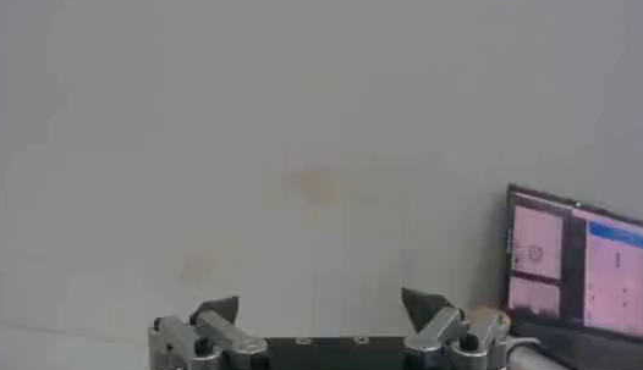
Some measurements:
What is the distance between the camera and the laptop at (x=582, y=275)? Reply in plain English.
Approximately 69.0 centimeters.

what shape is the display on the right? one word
Rectangular

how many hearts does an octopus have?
An octopus has three hearts.

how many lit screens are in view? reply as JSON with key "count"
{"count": 1}

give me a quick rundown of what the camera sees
The view is mostly a plain, pale grey surface with a few faint brownish smudges. Grey and black gripper parts show along the bottom edge. A display with pinkish content is partly cut off at the right.

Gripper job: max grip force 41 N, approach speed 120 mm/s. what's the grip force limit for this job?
41 N

